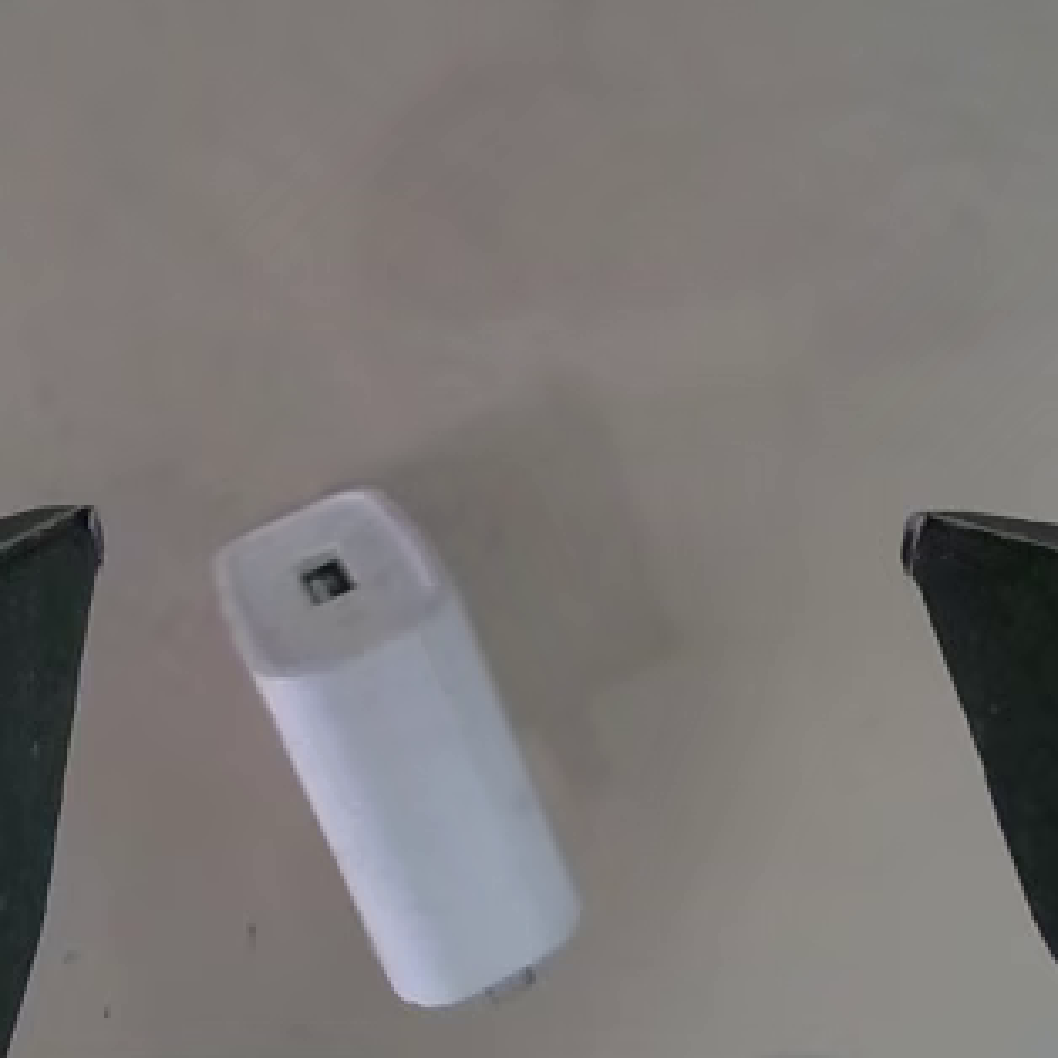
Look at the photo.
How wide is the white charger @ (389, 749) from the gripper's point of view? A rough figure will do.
2cm wide.

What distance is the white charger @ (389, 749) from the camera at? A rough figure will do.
Roughly 13cm.

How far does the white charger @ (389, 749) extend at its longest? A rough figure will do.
It's 5cm long.

